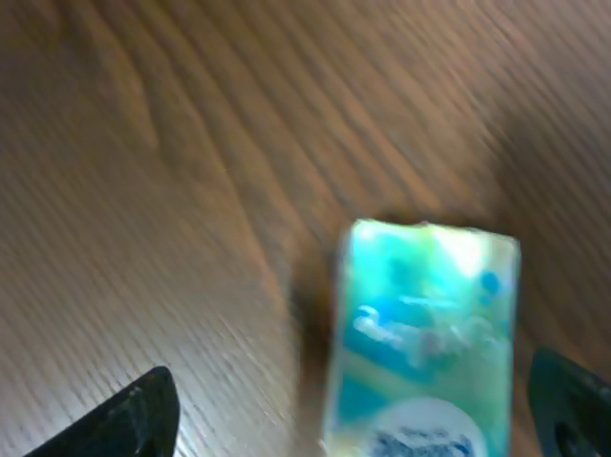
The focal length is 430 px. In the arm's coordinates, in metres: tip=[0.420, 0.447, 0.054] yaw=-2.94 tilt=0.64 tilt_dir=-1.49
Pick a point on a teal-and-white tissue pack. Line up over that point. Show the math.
Teal-and-white tissue pack: at (418, 405)
Spot straight below the gripper: (330, 381)
Offset right in the image: about 0.024 m
Offset up in the image: about -0.006 m
Image right, in the arm's axes = (cos(yaw), sin(yaw)) = (cos(-2.94), sin(-2.94)) = (-0.980, -0.200)
Image up, in the arm's axes = (-sin(yaw), cos(yaw)) = (0.200, -0.980)
Move = offset right * image right + offset up * image up = 0.024 * (-0.980, -0.200) + (-0.006) * (0.200, -0.980) = (-0.025, 0.001) m
New position = tip + move = (0.420, 0.447) + (-0.025, 0.001) = (0.395, 0.448) m
Length of the move = sqrt((-0.025)^2 + 0.001^2) = 0.025 m
Lined up before moving (within 0.02 m)? 0.025 >= 0.02, so no
